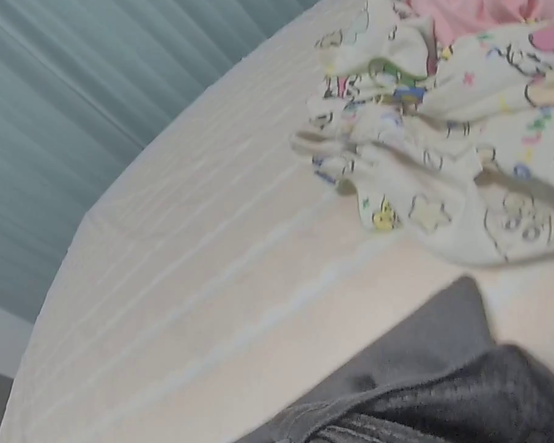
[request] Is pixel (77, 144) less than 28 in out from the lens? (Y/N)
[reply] N
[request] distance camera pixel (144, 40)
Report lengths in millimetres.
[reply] 1279 mm
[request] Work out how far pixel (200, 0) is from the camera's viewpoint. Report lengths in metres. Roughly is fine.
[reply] 1.24 m
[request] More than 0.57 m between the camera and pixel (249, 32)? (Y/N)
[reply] Y
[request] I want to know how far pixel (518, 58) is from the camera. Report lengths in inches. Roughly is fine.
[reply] 5 in
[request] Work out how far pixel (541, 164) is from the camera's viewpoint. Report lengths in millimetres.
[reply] 109 mm
